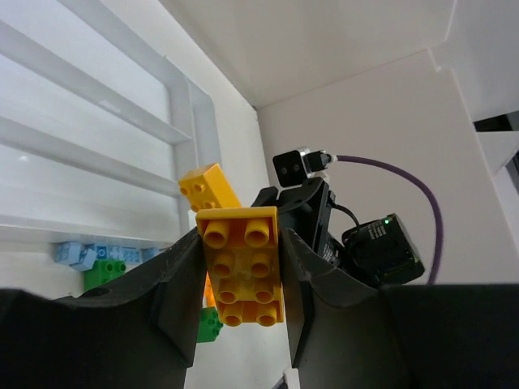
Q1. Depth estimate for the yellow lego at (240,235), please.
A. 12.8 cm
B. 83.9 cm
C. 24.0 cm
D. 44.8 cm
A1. A.

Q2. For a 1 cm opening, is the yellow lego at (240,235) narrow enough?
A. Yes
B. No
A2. B.

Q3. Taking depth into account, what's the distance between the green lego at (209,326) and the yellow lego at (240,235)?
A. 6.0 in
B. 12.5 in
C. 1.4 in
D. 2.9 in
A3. B.

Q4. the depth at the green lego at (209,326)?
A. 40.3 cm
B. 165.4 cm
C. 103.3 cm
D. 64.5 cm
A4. A.

